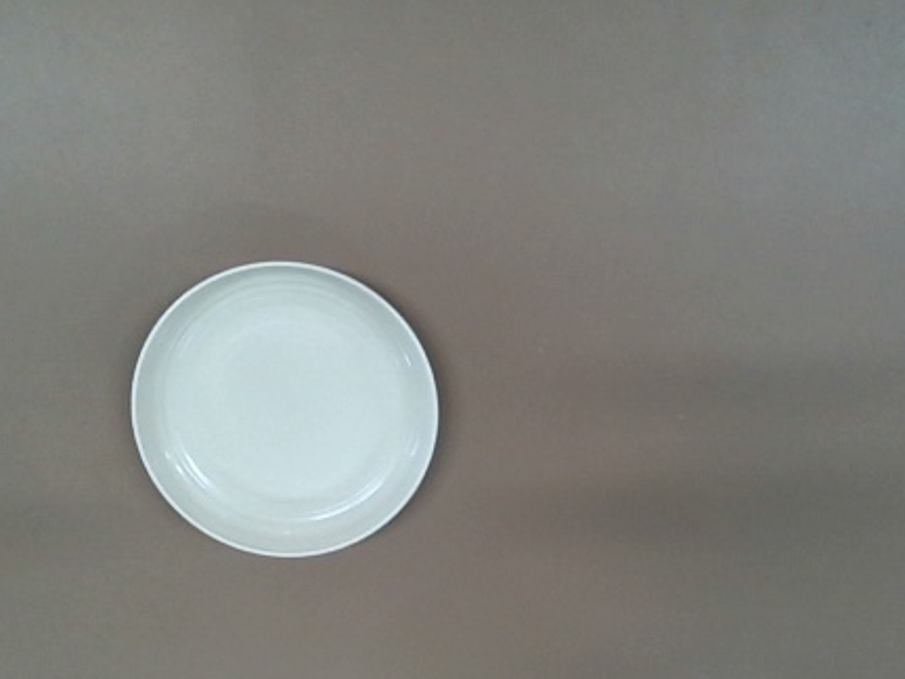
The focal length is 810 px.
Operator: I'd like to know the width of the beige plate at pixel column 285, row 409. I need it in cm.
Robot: 20.1 cm
